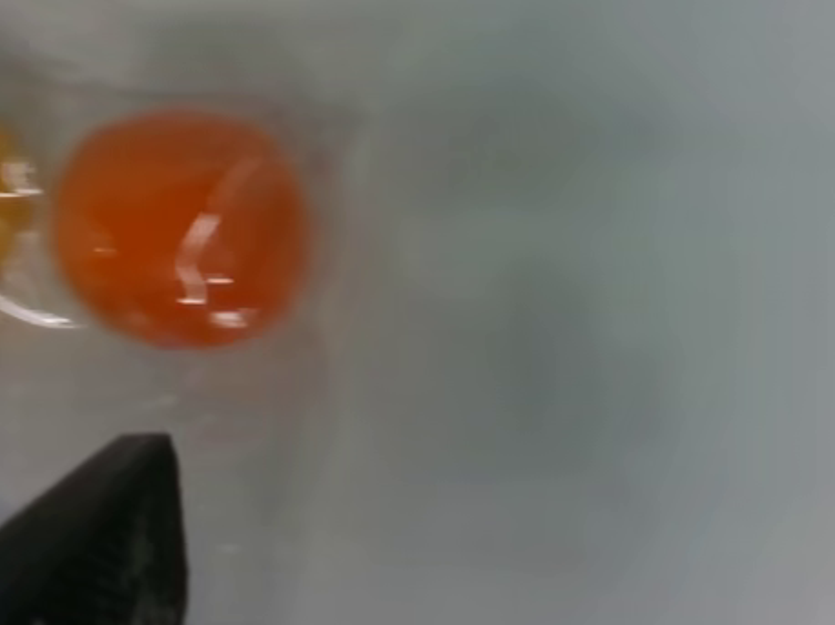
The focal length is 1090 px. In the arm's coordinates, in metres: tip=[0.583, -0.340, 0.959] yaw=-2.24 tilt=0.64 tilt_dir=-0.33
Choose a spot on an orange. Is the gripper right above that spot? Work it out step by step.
Orange: at (181, 226)
Where the gripper would land: (687, 477)
Offset right in the picture ≈ -0.142 m
Offset up in the picture ≈ 0.074 m
Picture right, in the arm's axes = (cos(yaw), sin(yaw)) = (cos(-2.24), sin(-2.24)) = (-0.620, -0.784)
Picture up, in the arm's axes = (-sin(yaw), cos(yaw)) = (0.784, -0.620)
Move = offset right × picture right + offset up × picture up = -0.142 × (-0.620, -0.784) + 0.074 × (0.784, -0.620) = (0.146, 0.065) m
Goal = tip + move = (0.583, -0.340) + (0.146, 0.065) = (0.729, -0.275) m
Distance to move = √(0.146² + 0.065²) = 0.160 m
Lined up (within 0.02 m)? 0.160 ≥ 0.02, so no
